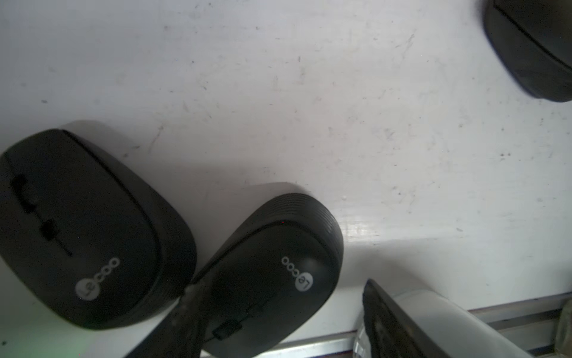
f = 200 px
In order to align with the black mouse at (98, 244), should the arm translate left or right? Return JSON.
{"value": "left"}
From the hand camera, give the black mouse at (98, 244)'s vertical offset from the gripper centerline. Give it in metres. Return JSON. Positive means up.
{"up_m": 0.028}
